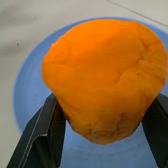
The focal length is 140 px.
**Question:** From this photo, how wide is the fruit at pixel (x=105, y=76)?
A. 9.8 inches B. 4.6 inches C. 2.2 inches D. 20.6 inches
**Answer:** C. 2.2 inches

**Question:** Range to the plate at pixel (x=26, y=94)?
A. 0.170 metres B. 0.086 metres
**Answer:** A. 0.170 metres

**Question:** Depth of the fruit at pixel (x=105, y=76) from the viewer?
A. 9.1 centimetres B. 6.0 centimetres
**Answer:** B. 6.0 centimetres

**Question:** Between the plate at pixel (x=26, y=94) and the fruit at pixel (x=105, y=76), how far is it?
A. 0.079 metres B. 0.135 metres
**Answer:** B. 0.135 metres

